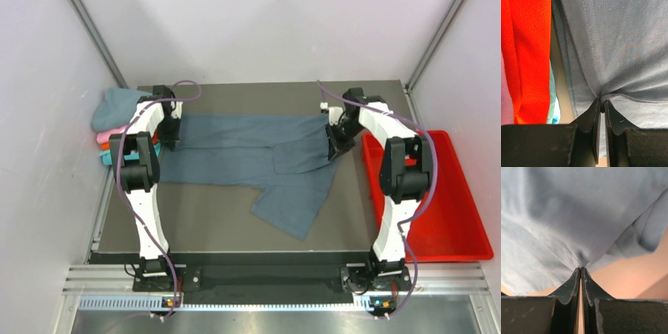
The left-right offset of the orange shirt at [526, 52] with respect to the end effector is 5.0 centimetres left.
The cloth at [645, 52] is positioned to the gripper's right.
Only counting the approach direction, the cloth at [645, 52] is forward of the fingertip plane by 1.2 centimetres.
